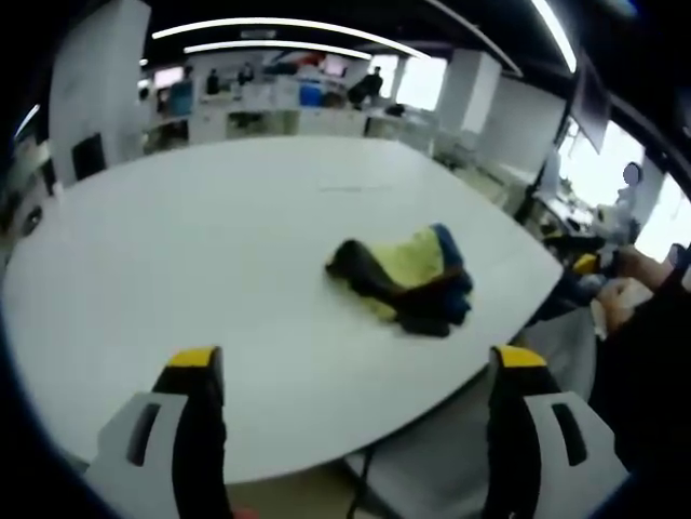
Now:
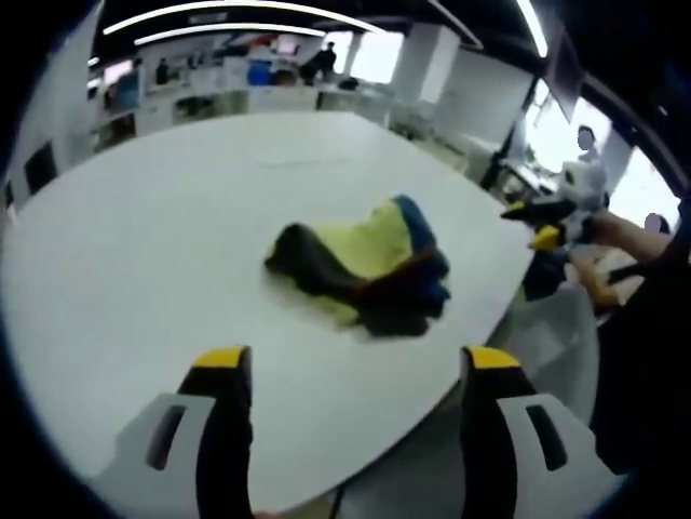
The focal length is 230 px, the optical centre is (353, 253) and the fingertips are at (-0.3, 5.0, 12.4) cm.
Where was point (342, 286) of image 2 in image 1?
[386, 290]
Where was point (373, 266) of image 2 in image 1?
[410, 278]
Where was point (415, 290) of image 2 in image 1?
[441, 300]
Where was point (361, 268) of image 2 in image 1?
[401, 279]
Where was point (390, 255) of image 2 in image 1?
[425, 271]
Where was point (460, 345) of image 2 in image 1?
[490, 344]
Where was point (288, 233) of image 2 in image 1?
[346, 246]
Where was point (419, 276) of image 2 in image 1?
[446, 290]
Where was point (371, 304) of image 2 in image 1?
[406, 307]
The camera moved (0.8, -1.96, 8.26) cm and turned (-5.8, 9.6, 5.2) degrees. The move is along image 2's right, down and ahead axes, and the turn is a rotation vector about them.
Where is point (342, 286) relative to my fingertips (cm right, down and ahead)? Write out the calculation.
Match in image 1: (386, 290)
Lens distortion: small
With the camera's turn undone = (386, 290) rotated by (5.8, -9.6, -5.2) degrees = (349, 265)
Shift in y = 265 - 286 = -21 px
Pixels from centre = 265 - 253 = 12 px
Depth = (focal length * move down - pixels from centre * move ahead) / shift = (230 * (-1.96) - 12 * 8.26) / (-21) = (-450.8 - 99.12) / (-21) = -549.92 / (-21) = 26.2 cm
Right of the camera = (x - centre x) * depth / focal length = (342 - 353) * 26.2 / 230 = -1.3 cm
Down from the camera = (y - centre y) * depth / focal length = (286 - 253) * 26.2 / 230 = 3.8 cm
From the fingertips = (right, down, depth) - fingertips = (-1.3, 3.8, 26.2) - (-0.3, 5.0, 12.4) = (-1.0, -1.2, 13.8) cm
Would closing now pinch that exact spot? no
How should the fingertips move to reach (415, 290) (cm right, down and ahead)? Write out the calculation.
Match in image 1: (441, 300)
Lens distortion: too large to triangulate
Estimated depth ~ 30.0 cm
Right of the camera ~ 8.3 cm
Down from the camera ~ 5.0 cm
From the fingertips = (right, down, depth) - fingertips = (8.3, 5.0, 30.0) - (-0.3, 5.0, 12.4) = (8.6, 0.0, 17.6) cm
Would closing now pinch that exact spot? no
